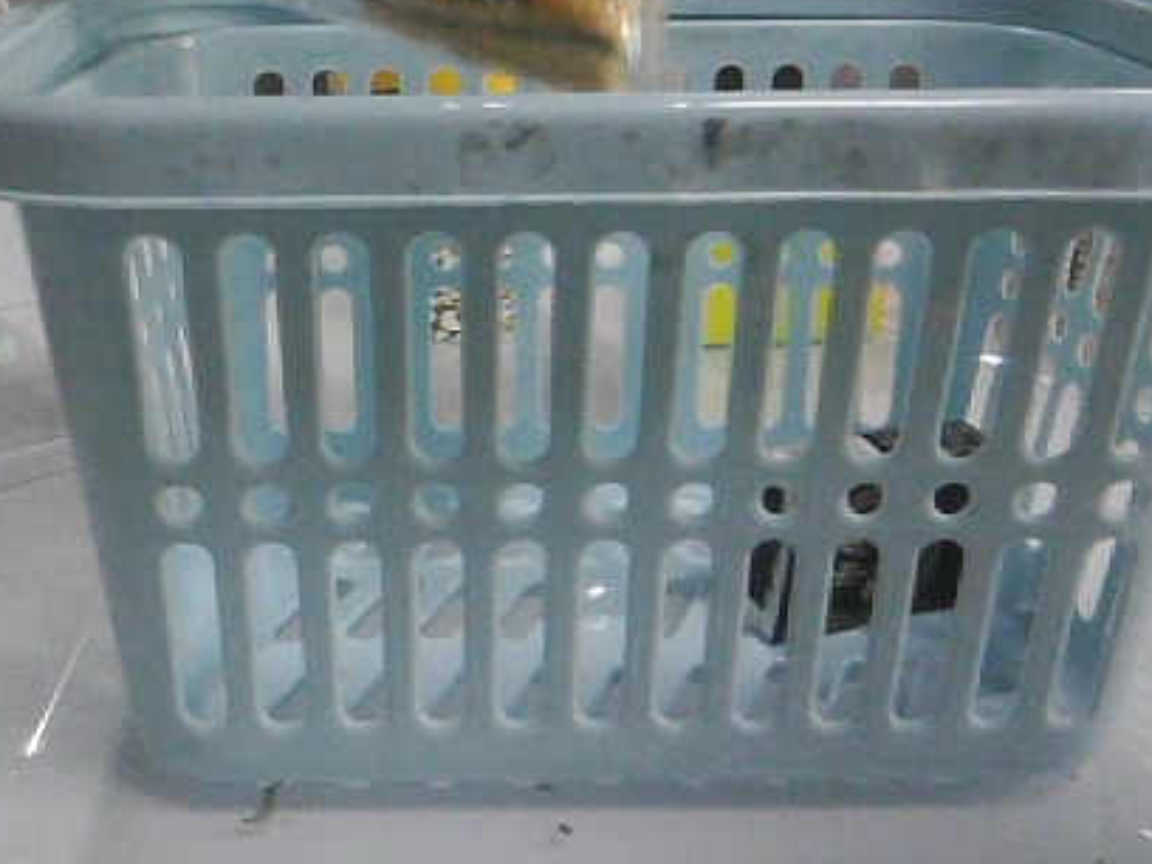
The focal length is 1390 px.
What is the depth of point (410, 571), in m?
0.32
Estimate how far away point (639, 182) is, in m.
0.26
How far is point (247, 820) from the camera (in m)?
0.35
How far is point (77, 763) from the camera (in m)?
0.37
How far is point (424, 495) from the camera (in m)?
0.31
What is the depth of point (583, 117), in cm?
25.2
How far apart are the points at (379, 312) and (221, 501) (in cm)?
5.8
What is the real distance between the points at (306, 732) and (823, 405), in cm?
14.6
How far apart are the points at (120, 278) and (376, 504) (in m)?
0.07
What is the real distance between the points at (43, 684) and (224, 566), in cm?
12.0
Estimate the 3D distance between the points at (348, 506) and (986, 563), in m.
0.15
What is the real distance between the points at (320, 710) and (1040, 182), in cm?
19.9
